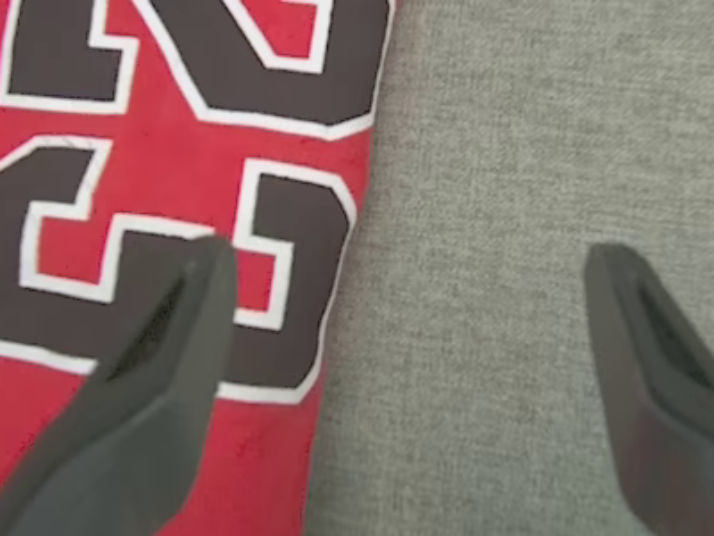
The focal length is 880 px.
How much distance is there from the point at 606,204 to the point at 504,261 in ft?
0.074

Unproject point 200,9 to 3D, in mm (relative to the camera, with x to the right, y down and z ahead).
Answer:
(-31, -51, 169)

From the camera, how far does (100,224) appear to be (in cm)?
16.8

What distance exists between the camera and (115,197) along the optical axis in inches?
6.64

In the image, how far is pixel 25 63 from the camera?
17.8cm

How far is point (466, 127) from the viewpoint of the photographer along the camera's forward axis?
6.92 inches

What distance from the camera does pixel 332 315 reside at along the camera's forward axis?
18.3 cm

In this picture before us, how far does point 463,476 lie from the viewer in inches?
6.89

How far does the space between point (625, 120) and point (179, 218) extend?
0.088 metres

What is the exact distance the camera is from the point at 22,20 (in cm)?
17.8

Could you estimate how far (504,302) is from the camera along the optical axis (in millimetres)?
173

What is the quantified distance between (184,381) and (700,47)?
12.4cm

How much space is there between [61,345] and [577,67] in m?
0.114

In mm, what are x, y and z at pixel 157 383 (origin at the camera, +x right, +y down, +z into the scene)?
(-19, 11, 86)

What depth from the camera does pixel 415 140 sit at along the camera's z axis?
0.586 ft

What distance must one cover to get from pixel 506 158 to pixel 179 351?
0.331 ft

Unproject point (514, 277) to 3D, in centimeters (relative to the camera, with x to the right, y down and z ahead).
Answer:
(3.1, 0.2, 17.3)
